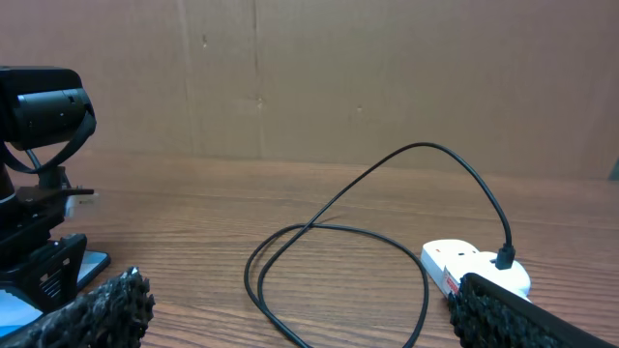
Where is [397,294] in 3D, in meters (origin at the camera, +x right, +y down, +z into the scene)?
(0.096, 0.127, 0.329)

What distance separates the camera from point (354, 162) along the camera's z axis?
0.63 metres

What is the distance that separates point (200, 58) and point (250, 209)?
31.4cm

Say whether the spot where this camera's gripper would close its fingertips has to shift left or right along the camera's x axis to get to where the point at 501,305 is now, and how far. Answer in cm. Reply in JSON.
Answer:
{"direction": "right", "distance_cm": 4.7}

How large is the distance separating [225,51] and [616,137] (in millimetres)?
710

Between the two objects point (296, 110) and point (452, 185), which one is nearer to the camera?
point (452, 185)

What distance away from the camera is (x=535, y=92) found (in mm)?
532

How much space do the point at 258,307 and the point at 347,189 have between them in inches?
10.51

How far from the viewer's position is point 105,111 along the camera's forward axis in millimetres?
657

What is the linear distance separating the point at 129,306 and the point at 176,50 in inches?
23.83

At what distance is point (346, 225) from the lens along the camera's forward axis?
0.44 m

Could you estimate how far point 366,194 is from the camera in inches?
20.42

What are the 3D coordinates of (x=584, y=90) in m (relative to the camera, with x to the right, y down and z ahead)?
(0.465, -0.139, 0.520)

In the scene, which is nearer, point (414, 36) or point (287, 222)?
point (287, 222)

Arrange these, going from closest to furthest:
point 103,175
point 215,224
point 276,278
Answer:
point 276,278
point 215,224
point 103,175

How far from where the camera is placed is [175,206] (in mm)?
484

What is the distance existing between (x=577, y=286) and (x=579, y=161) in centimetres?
34.0

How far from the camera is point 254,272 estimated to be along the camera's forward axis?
0.36m

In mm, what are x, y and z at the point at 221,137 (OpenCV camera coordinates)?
(-174, -73, 646)

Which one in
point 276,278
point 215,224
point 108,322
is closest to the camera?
point 108,322

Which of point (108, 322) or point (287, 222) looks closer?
point (108, 322)

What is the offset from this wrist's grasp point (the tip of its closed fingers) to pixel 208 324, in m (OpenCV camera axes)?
(-0.092, 0.108, 0.200)

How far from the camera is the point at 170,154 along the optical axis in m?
0.67

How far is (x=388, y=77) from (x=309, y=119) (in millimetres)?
161

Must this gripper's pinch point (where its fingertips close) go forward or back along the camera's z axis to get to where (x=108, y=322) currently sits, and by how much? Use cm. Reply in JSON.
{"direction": "back", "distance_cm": 2.0}

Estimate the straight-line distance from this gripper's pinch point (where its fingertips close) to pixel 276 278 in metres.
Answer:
0.27

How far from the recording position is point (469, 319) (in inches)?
3.47
